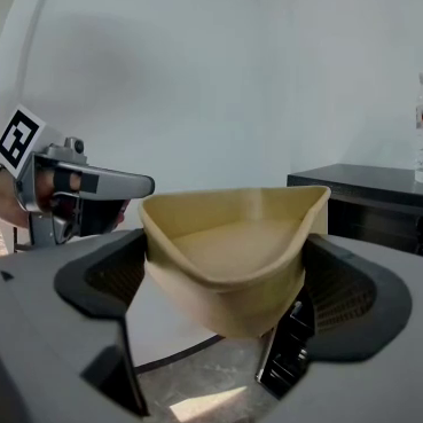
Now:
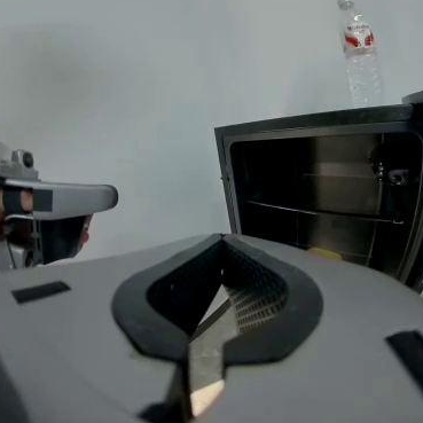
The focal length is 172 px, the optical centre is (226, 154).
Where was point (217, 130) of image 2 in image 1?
[289, 177]
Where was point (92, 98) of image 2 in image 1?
[166, 114]
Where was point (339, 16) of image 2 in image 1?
[418, 90]
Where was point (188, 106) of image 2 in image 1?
[249, 134]
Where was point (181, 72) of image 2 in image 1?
[248, 101]
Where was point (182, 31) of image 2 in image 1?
[253, 60]
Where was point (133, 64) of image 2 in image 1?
[207, 88]
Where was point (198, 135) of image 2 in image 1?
[253, 163]
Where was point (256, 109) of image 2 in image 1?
[313, 149]
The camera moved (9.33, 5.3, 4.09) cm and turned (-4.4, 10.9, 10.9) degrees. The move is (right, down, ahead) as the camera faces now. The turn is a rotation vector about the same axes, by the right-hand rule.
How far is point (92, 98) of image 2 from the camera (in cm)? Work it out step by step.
Match in image 1: (166, 114)
Lens distortion: too large to triangulate
Depth by eye ≈ 44.0 cm
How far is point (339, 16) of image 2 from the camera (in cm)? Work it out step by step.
Match in image 1: (418, 90)
Lens distortion: too large to triangulate
Depth by eye ≈ 25.2 cm
